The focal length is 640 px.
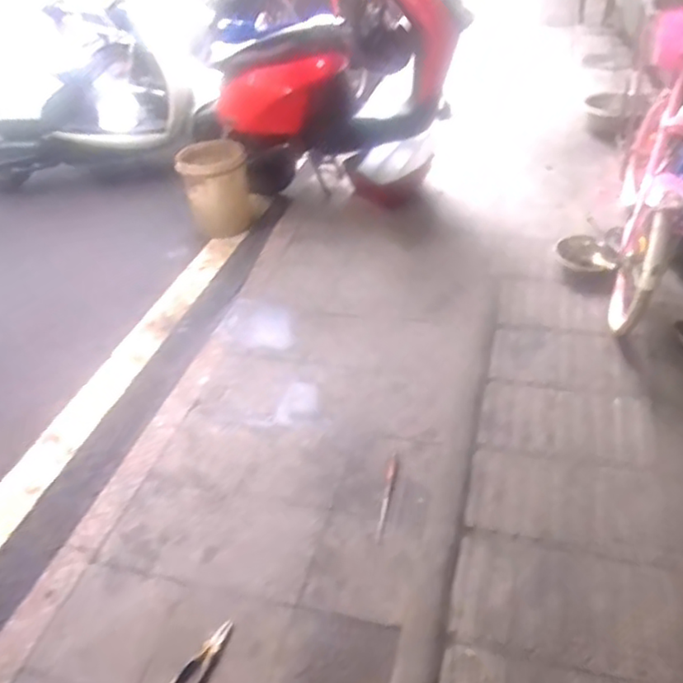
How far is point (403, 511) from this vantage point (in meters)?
1.702

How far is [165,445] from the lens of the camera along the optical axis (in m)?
1.985

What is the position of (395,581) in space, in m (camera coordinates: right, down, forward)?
(0.132, 0.582, 1.568)

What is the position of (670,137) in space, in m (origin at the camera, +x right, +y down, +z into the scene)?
(1.110, -0.689, 2.143)

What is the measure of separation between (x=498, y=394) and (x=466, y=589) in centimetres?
69.1

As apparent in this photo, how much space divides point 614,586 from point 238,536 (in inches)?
37.88

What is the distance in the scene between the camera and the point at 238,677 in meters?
1.472

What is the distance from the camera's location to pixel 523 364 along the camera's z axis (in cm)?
216.9

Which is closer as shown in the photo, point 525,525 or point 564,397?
point 525,525

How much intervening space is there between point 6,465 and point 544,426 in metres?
1.707

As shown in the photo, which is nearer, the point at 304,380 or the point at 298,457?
the point at 298,457

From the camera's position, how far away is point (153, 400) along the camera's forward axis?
2115 mm

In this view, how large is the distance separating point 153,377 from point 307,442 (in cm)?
58.2

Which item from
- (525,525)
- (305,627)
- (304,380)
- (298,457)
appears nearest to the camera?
(305,627)

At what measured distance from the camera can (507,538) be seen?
1.680 metres

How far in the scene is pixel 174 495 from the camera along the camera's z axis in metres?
1.832

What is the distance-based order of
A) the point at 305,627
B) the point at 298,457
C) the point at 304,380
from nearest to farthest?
the point at 305,627 < the point at 298,457 < the point at 304,380

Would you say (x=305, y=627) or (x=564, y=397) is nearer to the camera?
(x=305, y=627)

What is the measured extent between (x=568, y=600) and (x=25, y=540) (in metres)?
1.408

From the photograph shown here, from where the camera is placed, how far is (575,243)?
2460 millimetres

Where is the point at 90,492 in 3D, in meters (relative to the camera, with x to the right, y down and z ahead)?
(-0.718, 0.433, 1.867)

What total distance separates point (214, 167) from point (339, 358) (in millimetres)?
1121

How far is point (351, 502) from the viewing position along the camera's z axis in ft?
5.782
